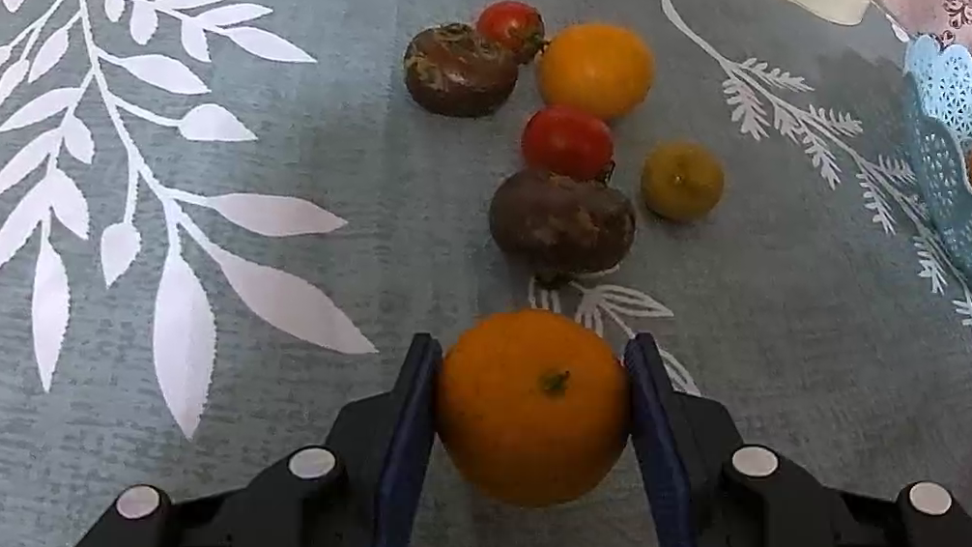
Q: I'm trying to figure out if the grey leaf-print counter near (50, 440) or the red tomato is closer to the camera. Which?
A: the grey leaf-print counter
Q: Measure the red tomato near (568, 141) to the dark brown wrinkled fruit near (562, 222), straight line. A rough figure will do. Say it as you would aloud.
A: four centimetres
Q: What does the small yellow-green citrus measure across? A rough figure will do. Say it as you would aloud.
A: three centimetres
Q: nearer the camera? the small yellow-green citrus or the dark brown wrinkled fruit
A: the dark brown wrinkled fruit
